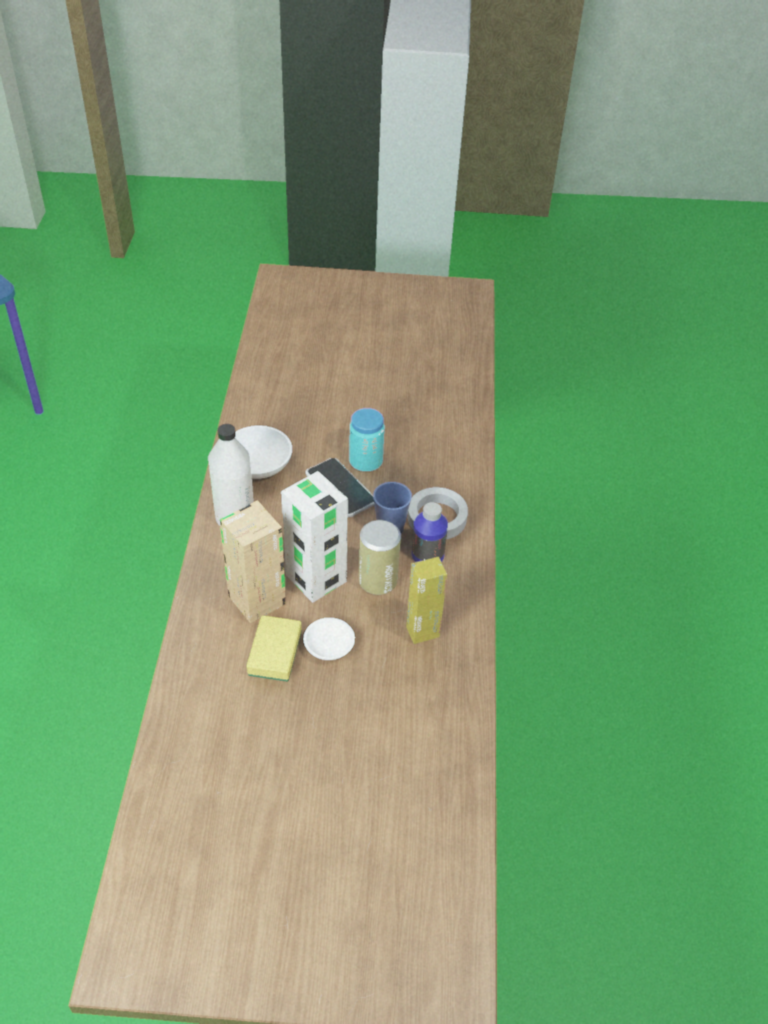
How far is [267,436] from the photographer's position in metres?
2.018

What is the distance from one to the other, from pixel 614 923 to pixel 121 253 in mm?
2839

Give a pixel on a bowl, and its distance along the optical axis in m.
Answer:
(329,639), 1.725 m

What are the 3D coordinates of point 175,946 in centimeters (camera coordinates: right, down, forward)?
(-27.2, 56.7, 138.8)

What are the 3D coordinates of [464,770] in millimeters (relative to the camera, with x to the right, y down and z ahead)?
(119, 384, 1577)

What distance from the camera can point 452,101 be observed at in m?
2.536

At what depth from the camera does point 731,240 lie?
13.577ft

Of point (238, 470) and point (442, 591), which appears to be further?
point (238, 470)

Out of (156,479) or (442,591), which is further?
(156,479)

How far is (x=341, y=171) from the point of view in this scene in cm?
360.9

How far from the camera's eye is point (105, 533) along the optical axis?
3.001m

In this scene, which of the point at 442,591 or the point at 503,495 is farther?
the point at 503,495

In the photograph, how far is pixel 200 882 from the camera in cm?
144.7

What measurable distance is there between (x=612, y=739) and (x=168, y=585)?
1.231 metres

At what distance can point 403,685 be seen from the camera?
5.494 feet

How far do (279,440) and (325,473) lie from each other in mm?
114

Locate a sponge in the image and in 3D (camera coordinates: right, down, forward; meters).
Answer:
[274,648], at (-0.173, 0.216, 1.680)

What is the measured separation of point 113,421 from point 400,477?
5.266ft

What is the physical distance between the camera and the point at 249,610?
172.0 centimetres
